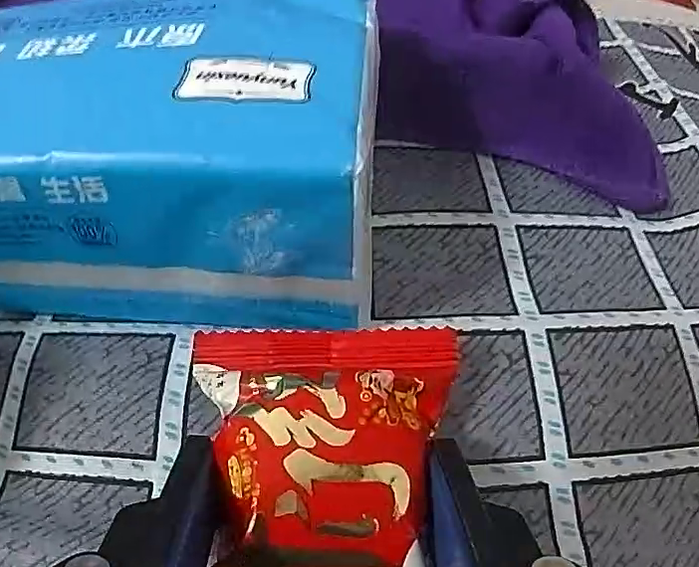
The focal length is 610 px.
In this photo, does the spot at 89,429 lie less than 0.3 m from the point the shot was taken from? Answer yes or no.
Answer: yes
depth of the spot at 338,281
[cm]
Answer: 13 cm
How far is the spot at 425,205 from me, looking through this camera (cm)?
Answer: 18 cm
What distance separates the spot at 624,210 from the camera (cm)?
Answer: 18 cm
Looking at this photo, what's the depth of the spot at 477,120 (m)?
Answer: 0.19 m
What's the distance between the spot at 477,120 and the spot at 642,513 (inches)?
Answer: 5 in
